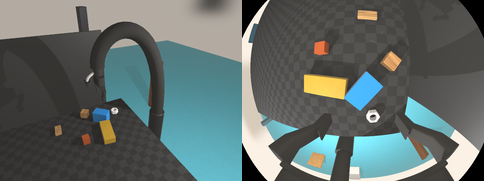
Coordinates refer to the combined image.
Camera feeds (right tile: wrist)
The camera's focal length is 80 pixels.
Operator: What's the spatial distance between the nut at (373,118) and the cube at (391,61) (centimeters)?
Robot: Approximately 19 cm.
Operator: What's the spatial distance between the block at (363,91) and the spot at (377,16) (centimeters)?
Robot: Approximately 26 cm.
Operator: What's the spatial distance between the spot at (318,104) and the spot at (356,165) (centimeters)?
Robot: Approximately 279 cm.
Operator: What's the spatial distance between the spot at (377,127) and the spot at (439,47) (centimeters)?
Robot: Approximately 62 cm.
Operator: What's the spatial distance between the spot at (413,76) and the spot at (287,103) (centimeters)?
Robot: Approximately 97 cm.
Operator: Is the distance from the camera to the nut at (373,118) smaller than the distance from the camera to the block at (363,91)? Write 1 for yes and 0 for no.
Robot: 0
